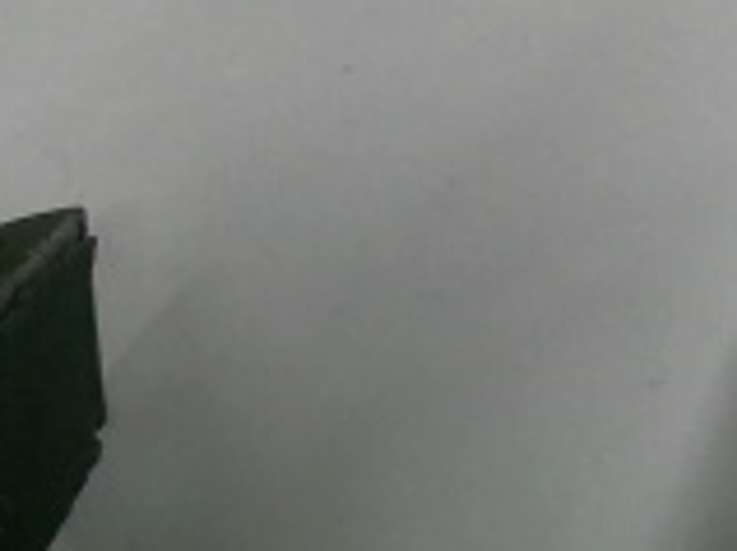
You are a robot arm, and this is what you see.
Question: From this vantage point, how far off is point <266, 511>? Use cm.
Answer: It's about 10.6 cm away.

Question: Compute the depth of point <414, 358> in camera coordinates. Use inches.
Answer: 4.4 in from the camera.

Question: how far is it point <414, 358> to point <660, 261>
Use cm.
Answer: That's roughly 3.1 cm.

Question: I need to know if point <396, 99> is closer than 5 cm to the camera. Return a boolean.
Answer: false

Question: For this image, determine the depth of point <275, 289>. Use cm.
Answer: Depth: 11.6 cm.

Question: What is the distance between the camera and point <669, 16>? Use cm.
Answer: It's about 13.0 cm away.

